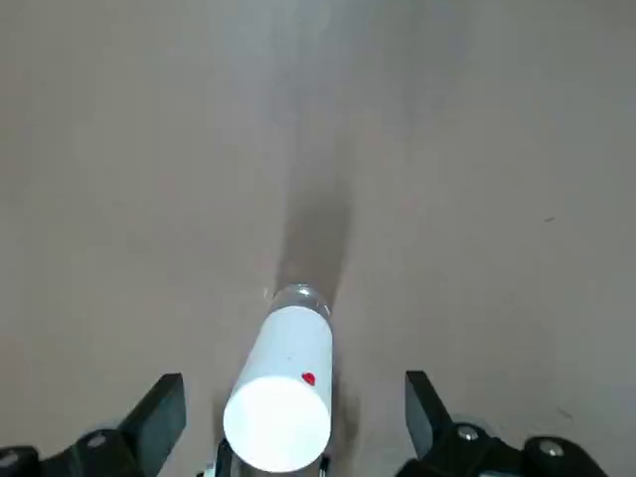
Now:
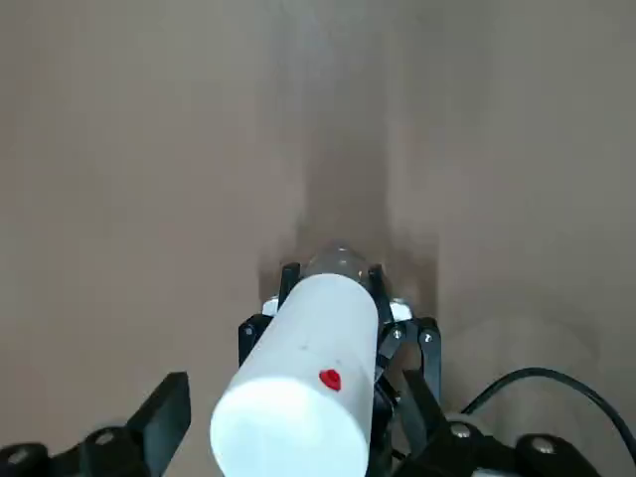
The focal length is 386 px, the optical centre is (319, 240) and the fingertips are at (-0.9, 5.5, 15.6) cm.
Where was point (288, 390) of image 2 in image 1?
[282, 384]
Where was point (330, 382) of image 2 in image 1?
[309, 380]
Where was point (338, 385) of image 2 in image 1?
[313, 382]
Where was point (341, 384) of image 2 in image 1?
[315, 381]
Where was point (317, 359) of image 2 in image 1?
[298, 365]
